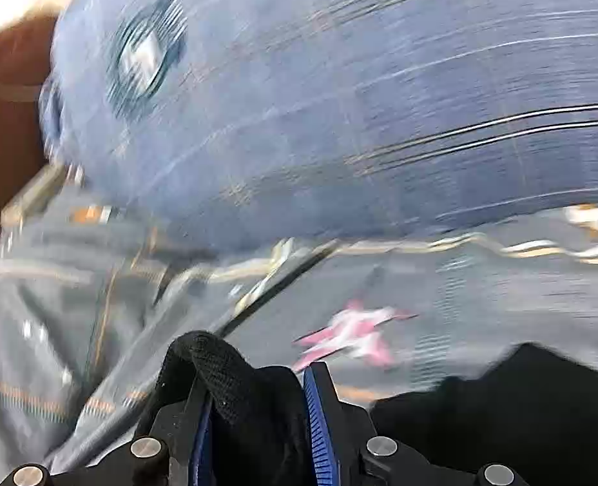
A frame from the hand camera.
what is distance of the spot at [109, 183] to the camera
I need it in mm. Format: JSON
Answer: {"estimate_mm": 544}
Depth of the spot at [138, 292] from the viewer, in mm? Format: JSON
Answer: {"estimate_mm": 457}
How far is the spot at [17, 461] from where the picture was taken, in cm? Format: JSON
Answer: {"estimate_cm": 27.5}
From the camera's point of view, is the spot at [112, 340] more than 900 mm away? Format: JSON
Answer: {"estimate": false}
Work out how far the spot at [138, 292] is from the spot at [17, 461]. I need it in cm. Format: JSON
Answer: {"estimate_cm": 25.2}
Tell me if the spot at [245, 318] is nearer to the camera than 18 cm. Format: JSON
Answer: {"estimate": false}
